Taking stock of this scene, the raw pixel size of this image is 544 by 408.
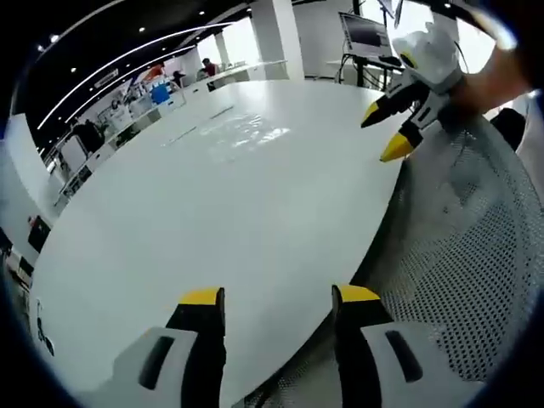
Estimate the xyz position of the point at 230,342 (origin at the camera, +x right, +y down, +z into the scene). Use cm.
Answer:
(-4.3, 12.9, 12.7)

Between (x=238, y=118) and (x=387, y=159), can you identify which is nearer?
(x=387, y=159)

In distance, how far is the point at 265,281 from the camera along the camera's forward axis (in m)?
0.17

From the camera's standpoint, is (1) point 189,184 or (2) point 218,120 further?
(2) point 218,120

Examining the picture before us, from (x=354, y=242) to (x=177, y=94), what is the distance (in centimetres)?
264.4

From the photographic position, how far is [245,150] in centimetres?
33.4

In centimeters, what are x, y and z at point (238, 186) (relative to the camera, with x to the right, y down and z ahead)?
(-5.8, -2.7, 26.6)

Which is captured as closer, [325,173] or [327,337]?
[327,337]

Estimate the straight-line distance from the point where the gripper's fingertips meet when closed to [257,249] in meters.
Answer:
0.07

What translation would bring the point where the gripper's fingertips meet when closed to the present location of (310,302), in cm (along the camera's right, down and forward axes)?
(3.4, 3.9, 2.2)

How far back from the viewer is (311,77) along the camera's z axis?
13.116 ft

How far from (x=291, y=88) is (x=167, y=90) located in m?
2.12

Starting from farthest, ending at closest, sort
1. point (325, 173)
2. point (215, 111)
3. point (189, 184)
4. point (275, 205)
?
point (215, 111) > point (189, 184) > point (325, 173) > point (275, 205)

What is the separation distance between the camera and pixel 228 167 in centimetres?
30.7

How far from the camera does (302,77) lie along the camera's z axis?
12.117 feet

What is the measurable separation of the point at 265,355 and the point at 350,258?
0.12 m

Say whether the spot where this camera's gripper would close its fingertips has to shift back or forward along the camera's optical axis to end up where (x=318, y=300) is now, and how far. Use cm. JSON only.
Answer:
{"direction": "forward", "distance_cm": 2.2}

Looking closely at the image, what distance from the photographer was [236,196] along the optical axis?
0.25 metres

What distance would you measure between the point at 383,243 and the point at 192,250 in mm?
238

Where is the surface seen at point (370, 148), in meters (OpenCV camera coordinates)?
(0.169, -0.102, 0.285)

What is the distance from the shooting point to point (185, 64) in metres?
3.81

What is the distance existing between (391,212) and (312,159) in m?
0.15

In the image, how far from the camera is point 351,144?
298mm

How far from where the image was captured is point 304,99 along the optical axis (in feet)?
1.69

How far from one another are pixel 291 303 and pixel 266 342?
44 millimetres

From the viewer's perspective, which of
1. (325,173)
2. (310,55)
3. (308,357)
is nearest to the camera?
(308,357)

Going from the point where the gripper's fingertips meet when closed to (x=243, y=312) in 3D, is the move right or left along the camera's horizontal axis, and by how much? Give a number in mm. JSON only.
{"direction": "left", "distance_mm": 29}
